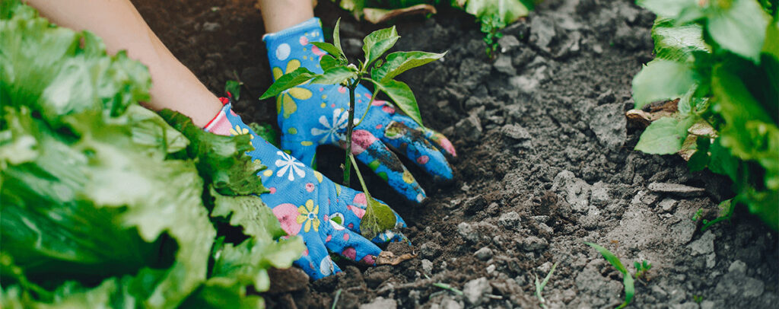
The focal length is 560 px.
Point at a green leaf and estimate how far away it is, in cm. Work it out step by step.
Location: (220, 157)
Endpoints: (163, 110), (262, 192)
Size in pixels = sqrt((262 - 163)^2 + (192 - 110)^2) = 129 px
True size ≈ 10.5 cm
Distance from the camera = focal length * true size / size in pixels = 560 * 10.5 / 129 = 45.6 cm
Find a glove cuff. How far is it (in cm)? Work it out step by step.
Location: (295, 48)
Endpoints: (269, 62), (322, 32)
Size in pixels = sqrt((322 - 269)^2 + (62 - 32)^2) = 61 px
True size ≈ 6.7 cm
Distance from the camera = focal length * true size / size in pixels = 560 * 6.7 / 61 = 61.5 cm
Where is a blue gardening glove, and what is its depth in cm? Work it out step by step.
Location: (310, 204)
Endpoints: (219, 113), (371, 265)
Size in pixels = sqrt((371 - 219)^2 + (265 - 113)^2) = 215 px
True size ≈ 20.3 cm
Distance from the camera = focal length * true size / size in pixels = 560 * 20.3 / 215 = 52.9 cm
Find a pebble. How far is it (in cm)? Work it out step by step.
Location: (676, 189)
Endpoints: (647, 186), (705, 191)
Size in pixels = sqrt((705 - 647)^2 + (191 - 186)^2) = 58 px
True size ≈ 5.2 cm
Distance from the camera = focal length * true size / size in pixels = 560 * 5.2 / 58 = 50.2 cm
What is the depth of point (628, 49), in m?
0.69
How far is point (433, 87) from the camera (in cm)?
67.7
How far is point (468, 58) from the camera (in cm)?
68.8
